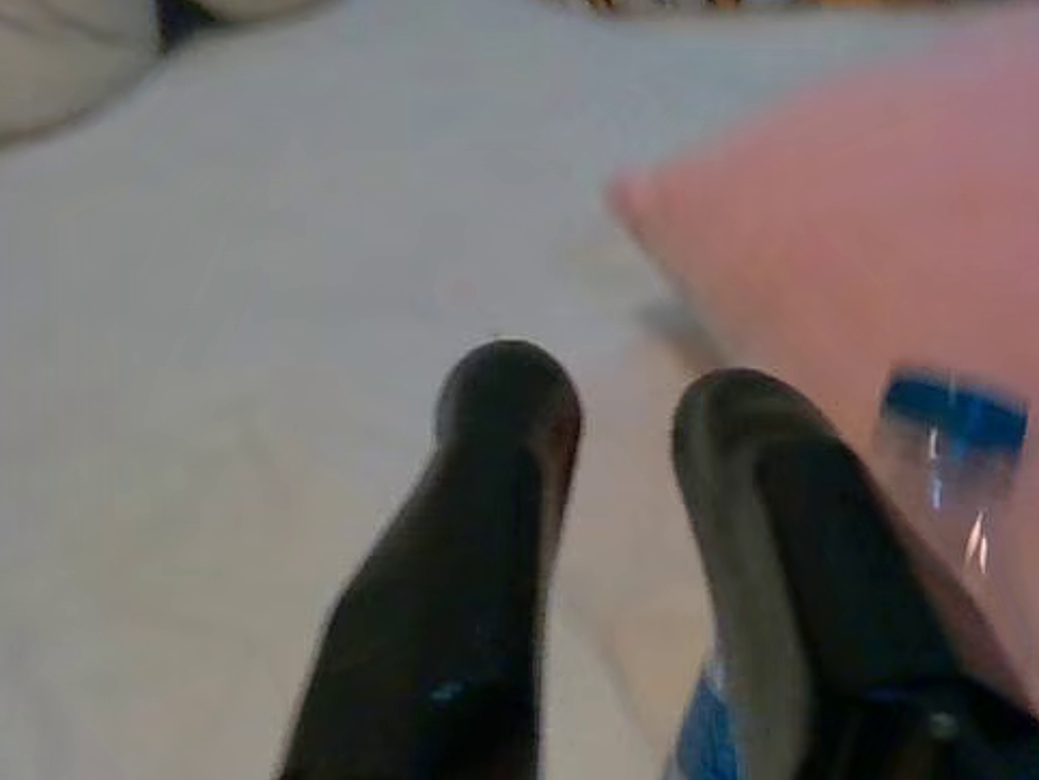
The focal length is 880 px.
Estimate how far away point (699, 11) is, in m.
0.687
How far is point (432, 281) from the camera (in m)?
0.496
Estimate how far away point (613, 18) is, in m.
0.723
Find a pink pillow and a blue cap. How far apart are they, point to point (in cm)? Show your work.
Pink pillow: pixel (1003, 207), depth: about 22.5 cm
Blue cap: pixel (984, 419), depth: about 17.7 cm
Gap in the image plane: about 5.7 cm
Depth gap = 22.5 - 17.7 = 4.8 cm
Distance = sqrt(gap in the image plane^2 + depth gap^2) = sqrt(5.7^2 + 4.8^2) = 7.5 cm
